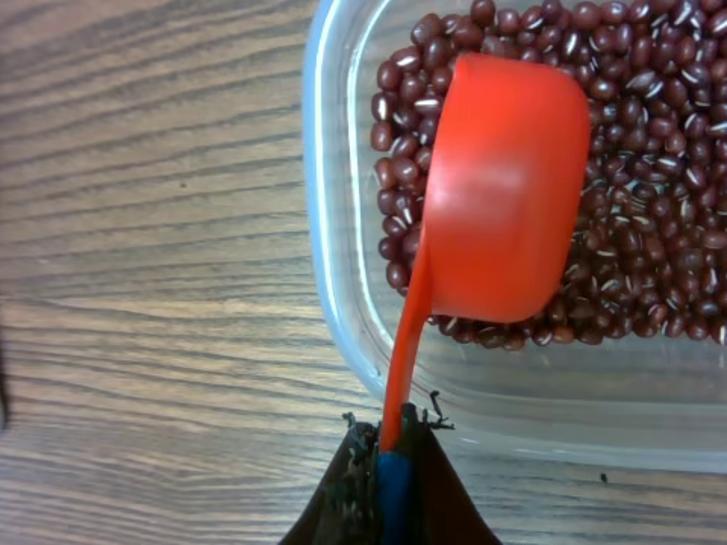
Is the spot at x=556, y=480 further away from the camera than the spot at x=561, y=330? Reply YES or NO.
YES

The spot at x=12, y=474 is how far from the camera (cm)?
24 centimetres

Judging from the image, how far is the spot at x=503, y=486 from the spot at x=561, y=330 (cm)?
8 centimetres

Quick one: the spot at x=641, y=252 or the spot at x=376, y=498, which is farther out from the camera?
The spot at x=641, y=252

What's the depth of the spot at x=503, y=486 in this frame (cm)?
17 centimetres

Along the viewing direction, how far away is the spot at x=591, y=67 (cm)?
12 centimetres

